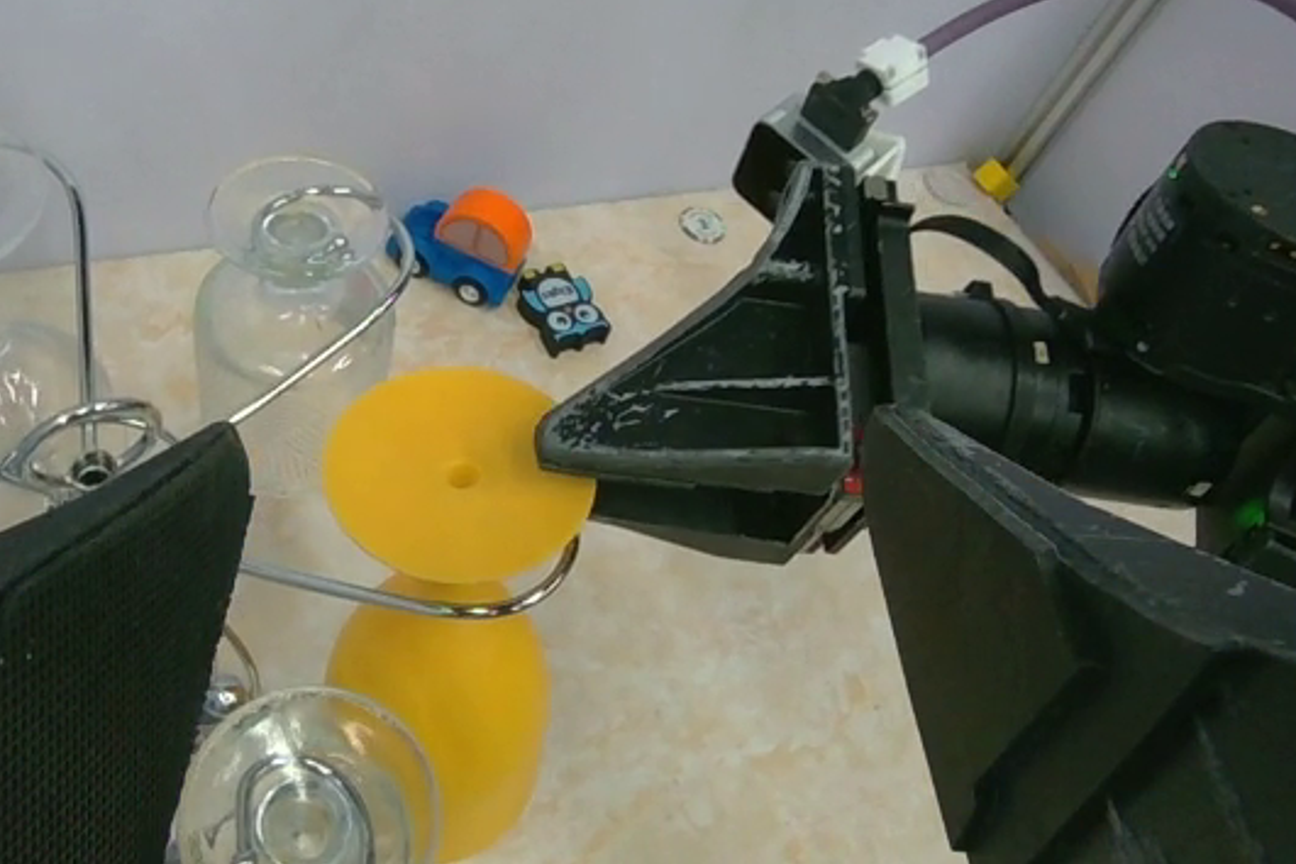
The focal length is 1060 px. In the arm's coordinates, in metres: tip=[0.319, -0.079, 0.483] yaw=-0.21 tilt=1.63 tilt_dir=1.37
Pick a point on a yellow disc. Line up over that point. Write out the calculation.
Yellow disc: at (447, 504)
Where the gripper would land: (433, 785)
Error right in the image ≈ -0.005 m
Error up in the image ≈ 0.065 m
Image right, in the arm's axes = (cos(yaw), sin(yaw)) = (cos(-0.21), sin(-0.21)) = (0.978, -0.208)
Image up, in the arm's axes = (-sin(yaw), cos(yaw)) = (0.208, 0.978)
Move = error right * image right + error up * image up = -0.005 * (0.978, -0.208) + 0.065 * (0.208, 0.978) = (0.009, 0.065) m
New position = tip + move = (0.319, -0.079) + (0.009, 0.065) = (0.328, -0.014) m
Length of the move = sqrt(0.009^2 + 0.065^2) = 0.066 m
Lined up before moving (within 0.02 m)? 0.066 >= 0.02, so no
